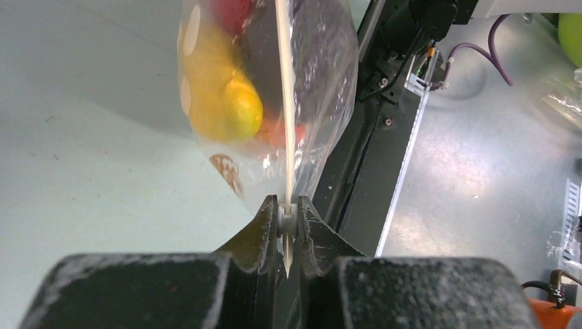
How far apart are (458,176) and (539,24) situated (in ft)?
1.392

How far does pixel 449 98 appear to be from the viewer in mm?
464

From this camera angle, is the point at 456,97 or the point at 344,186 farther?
the point at 456,97

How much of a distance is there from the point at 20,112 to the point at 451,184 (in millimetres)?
515

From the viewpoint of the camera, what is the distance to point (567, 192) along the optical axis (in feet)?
1.730

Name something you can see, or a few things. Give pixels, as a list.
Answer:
- zipper (284,103)

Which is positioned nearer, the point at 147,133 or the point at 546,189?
the point at 147,133

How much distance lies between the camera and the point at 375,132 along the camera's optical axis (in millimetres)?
397

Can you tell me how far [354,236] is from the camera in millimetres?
359

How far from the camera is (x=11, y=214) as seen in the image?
0.827 feet

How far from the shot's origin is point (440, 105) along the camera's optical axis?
0.455 metres

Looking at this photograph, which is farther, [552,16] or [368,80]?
[552,16]

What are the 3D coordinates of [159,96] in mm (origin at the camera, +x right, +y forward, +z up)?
(-142, 312, 72)

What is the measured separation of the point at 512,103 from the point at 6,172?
70.2 cm

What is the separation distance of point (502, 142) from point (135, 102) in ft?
1.798

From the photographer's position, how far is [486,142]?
0.476m

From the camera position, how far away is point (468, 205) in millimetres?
437

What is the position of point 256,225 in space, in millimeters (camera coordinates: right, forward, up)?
(-13, 102, -21)
